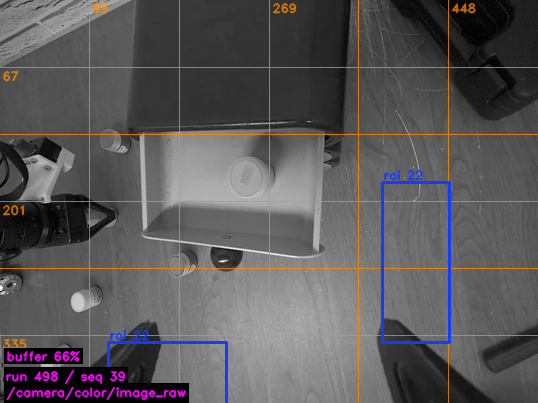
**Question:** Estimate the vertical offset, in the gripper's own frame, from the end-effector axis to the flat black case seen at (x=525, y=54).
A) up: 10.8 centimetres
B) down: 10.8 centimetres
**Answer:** A

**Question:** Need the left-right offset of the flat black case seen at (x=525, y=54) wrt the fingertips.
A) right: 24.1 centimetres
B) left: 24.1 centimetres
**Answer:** A

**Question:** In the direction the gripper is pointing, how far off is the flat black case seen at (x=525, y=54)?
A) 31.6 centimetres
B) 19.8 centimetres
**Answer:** B

